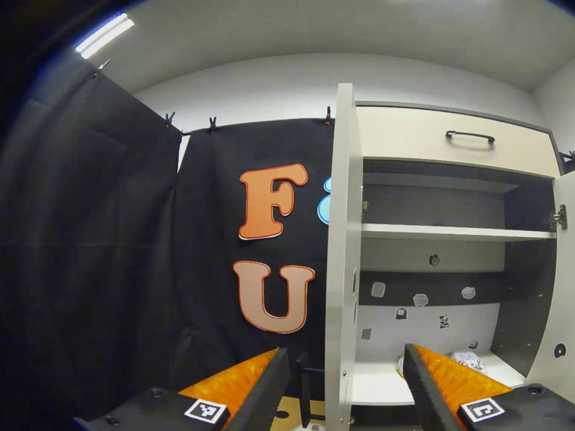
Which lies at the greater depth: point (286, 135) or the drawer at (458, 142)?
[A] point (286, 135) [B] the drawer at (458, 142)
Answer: [A]
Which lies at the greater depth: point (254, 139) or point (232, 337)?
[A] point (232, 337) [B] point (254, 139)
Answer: [B]
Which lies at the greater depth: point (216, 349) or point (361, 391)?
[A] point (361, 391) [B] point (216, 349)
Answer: [B]
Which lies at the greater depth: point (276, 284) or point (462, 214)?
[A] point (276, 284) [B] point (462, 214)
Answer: [A]
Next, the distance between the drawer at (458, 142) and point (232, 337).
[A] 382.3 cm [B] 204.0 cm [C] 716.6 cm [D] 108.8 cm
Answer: [D]
